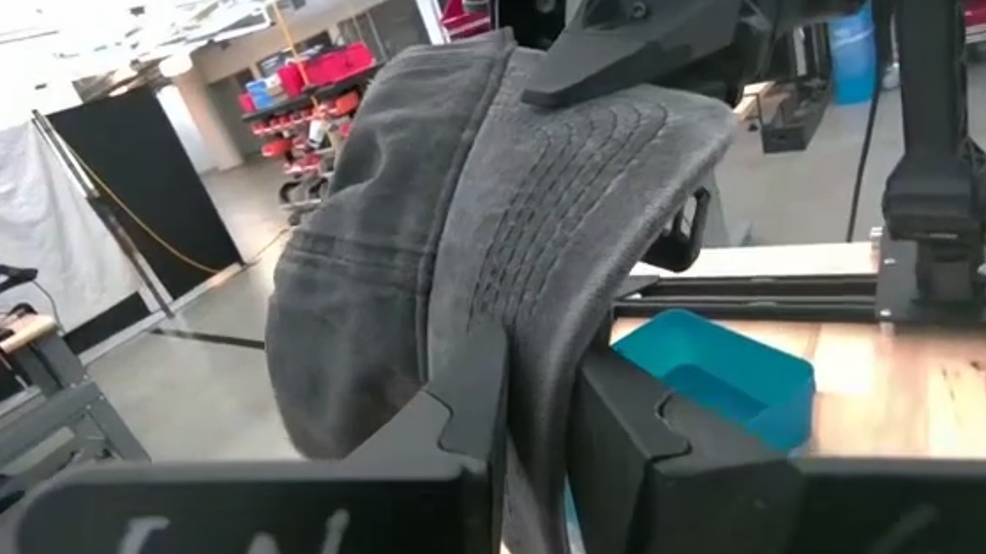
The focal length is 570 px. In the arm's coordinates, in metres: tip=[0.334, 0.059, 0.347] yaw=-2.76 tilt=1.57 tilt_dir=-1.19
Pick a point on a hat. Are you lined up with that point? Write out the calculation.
Hat: pixel (521, 353)
Going straight down, the gripper lands at: (533, 351)
Offset right in the picture ≈ -0.002 m
Offset up in the picture ≈ -0.012 m
Picture right, in the arm's axes = (cos(yaw), sin(yaw)) = (cos(-2.76), sin(-2.76)) = (-0.928, -0.372)
Picture up, in the arm's axes = (-sin(yaw), cos(yaw)) = (0.372, -0.928)
Move = offset right * picture right + offset up * picture up = -0.002 * (-0.928, -0.372) + (-0.012) * (0.372, -0.928) = (-0.003, 0.012) m
New position = tip + move = (0.334, 0.059) + (-0.003, 0.012) = (0.331, 0.071) m
Length of the move = sqrt((-0.003)^2 + 0.012^2) = 0.012 m
Lined up (within 0.02 m)? 0.012 < 0.02, so yes
